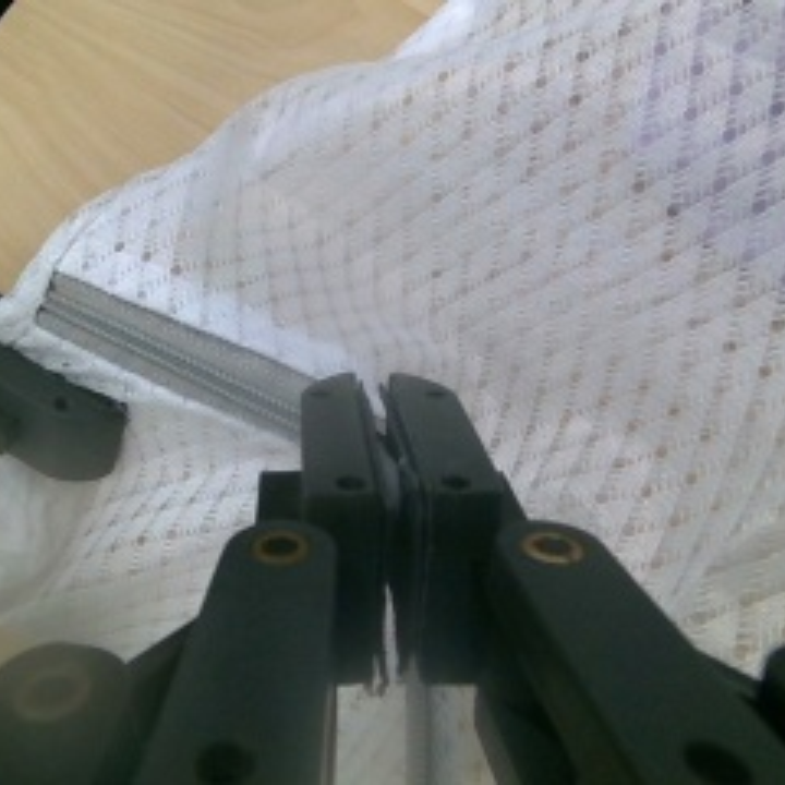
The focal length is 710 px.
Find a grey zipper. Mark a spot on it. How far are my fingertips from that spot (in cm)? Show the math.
Where the fingertips would meet: pixel (365, 433), depth: about 11.2 cm
Grey zipper: pixel (174, 361), depth: about 14.3 cm
Ahead = object depth - fingertip depth = 14.3 - 11.2 = 3.1 cm
Right of the fingertips: about -3.6 cm
Down from the fingertips: about -1.3 cm
Total distance = sqrt(ahead^2 + right^2 + down^2) = sqrt(3.1^2 + (-3.6)^2 + (-1.3)^2) = 4.9 cm
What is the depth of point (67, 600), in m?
0.16
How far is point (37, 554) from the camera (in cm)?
15.9
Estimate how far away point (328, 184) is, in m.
0.16
